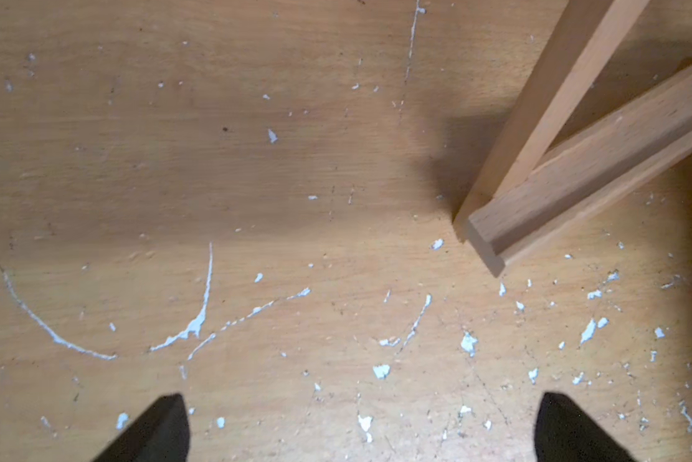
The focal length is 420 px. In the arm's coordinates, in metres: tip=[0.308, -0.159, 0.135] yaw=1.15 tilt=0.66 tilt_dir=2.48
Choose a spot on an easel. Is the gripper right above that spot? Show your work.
Easel: pixel (600, 163)
Going straight down, the gripper lands at: (307, 326)
Error right in the image ≈ 0.141 m
Error up in the image ≈ 0.077 m
Image right, in the arm's axes = (cos(yaw), sin(yaw)) = (cos(1.15), sin(1.15)) = (0.408, 0.913)
Image up, in the arm's axes = (-sin(yaw), cos(yaw)) = (-0.913, 0.408)
Move = error right × image right + error up × image up = 0.141 × (0.408, 0.913) + 0.077 × (-0.913, 0.408) = (-0.013, 0.160) m
New position = tip + move = (0.308, -0.159) + (-0.013, 0.160) = (0.295, 0.001) m
Length of the move = √((-0.013)² + 0.160²) = 0.161 m
Lined up (within 0.02 m)? 0.161 ≥ 0.02, so no
